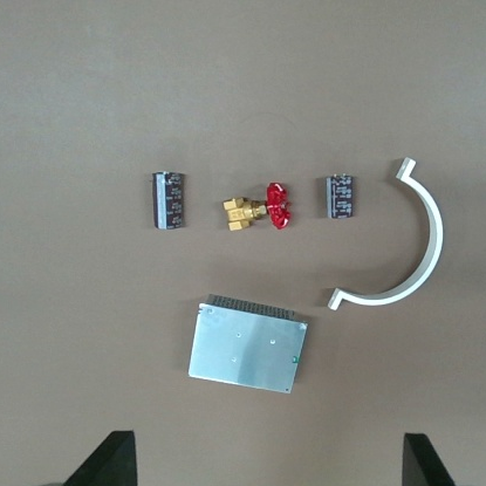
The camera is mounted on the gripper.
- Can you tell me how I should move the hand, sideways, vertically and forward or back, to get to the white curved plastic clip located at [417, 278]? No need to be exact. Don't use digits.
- right by six inches, up by one inch, forward by sixteen inches
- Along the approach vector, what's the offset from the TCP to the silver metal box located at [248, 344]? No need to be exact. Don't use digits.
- fifteen inches
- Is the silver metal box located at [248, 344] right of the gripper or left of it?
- left
